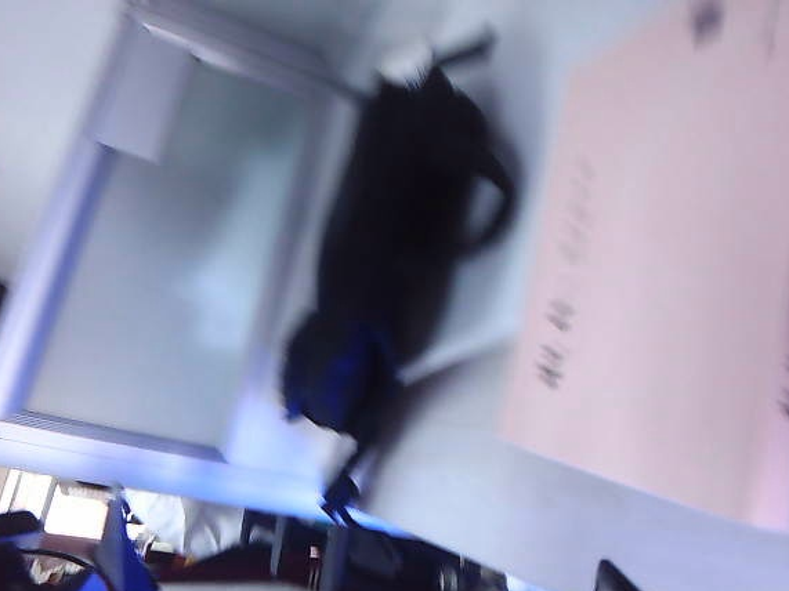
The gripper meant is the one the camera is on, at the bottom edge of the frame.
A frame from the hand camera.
Teleop check — nudging the hand 200 mm forward, would it still be short of the pale pink book?
Answer: No.
Which direction, left or right, aligns the end effector with the pale pink book?
Answer: right
